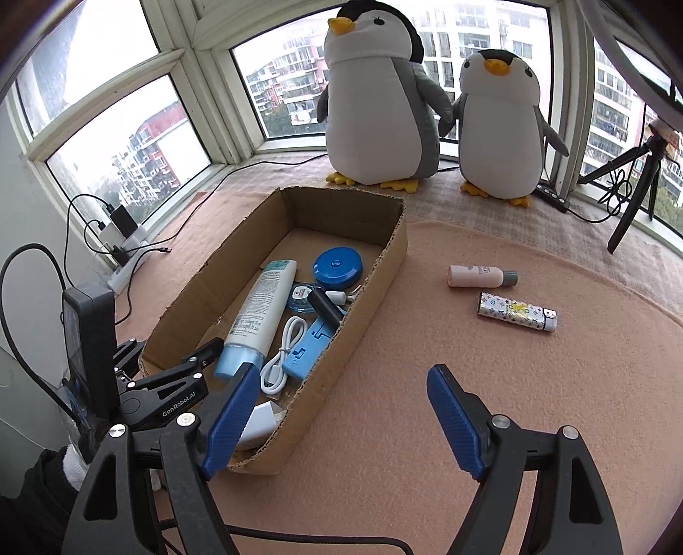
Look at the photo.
Depth to pixel (319,448), please. Tell me briefly.
The z-distance from the camera to pixel (319,448) is 18.2 centimetres.
What is the distance between the camera and pixel (497,419)? Tell me briefly.
Pixel (497,419) appears at a camera distance of 6.9 centimetres.
Tell me how far into the scene pixel (284,264) sits, measured from the camera. Tell me briefly.
Seen from the camera, pixel (284,264) lies at a depth of 27.3 centimetres.
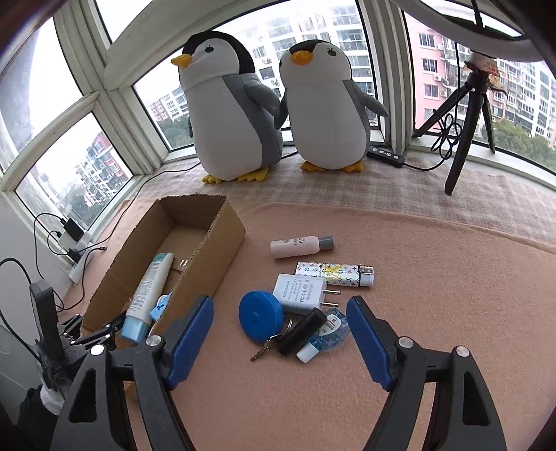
Depth to pixel (264,229), please. Tell me briefly.
The z-distance from the camera to pixel (264,229) is 28.9 centimetres.
What is the distance between the camera and pixel (158,358)? Tell me briefly.
Pixel (158,358) appears at a camera distance of 6.1 centimetres.
Tell me how far into the scene pixel (327,396) sits, measured from the camera. Tell me briefly.
Seen from the camera, pixel (327,396) lies at a depth of 14.7 centimetres.
